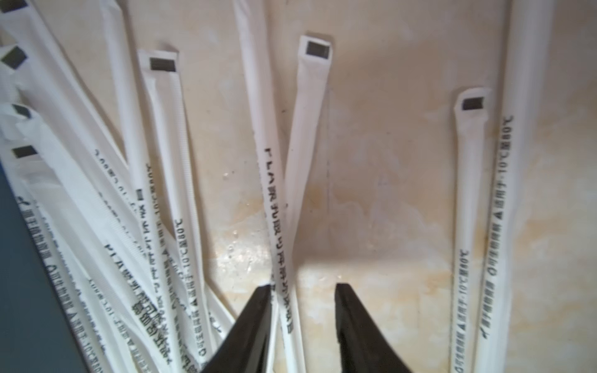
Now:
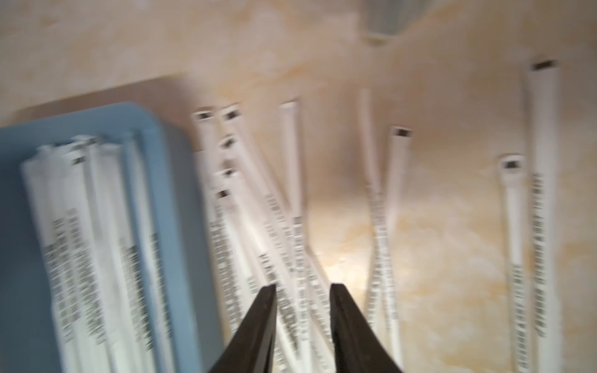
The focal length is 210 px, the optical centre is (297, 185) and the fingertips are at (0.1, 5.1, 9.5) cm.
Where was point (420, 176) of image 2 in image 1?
[340, 124]
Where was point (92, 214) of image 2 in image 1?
out of view
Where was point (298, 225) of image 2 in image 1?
[143, 201]
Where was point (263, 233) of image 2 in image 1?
[100, 211]
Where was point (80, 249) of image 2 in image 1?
out of view
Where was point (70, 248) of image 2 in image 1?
out of view
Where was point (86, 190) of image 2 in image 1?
out of view
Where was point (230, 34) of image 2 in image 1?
out of view
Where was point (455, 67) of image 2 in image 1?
out of view
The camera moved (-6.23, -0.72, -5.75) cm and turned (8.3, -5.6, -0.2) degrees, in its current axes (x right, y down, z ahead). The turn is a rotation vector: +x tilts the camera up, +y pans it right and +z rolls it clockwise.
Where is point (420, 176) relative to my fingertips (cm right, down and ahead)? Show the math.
Match in image 1: (340, 124)
Lens distortion: small
Without the rotation = (340, 124) rotated by (-8.3, 5.6, 0.2) degrees = (360, 155)
Shift in x = 360 - 420 = -60 px
Pixels from centre = 360 - 297 = 63 px
Depth = (focal length * move right - pixels from centre * move ahead) / shift = (210 * (-6.23) - 63 * (-5.75)) / (-60) = (-1308.3 - (-362.25)) / (-60) = -946.05 / (-60) = 15.8 cm
Right of the camera = (x - centre x) * depth / focal length = (420 - 297) * 15.8 / 210 = 9.3 cm
Down from the camera = (y - centre y) * depth / focal length = (176 - 185) * 15.8 / 210 = -0.7 cm
From the fingertips = (right, down, depth) - fingertips = (9.3, -0.7, 15.8) - (0.1, 5.1, 9.5) = (9.2, -5.8, 6.3) cm
Between the fingers? no
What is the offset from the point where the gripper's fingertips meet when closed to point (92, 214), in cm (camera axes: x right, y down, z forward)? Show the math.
Match in image 1: out of view, so can't triangulate
Depth by eye: about 18.8 cm
Right of the camera: about -18.5 cm
Down from the camera: about 2.5 cm
From the fingertips = (right, down, depth) - fingertips = (-18.5, 2.5, 18.8) - (0.1, 5.1, 9.5) = (-18.6, -2.6, 9.3) cm
Between the fingers? no
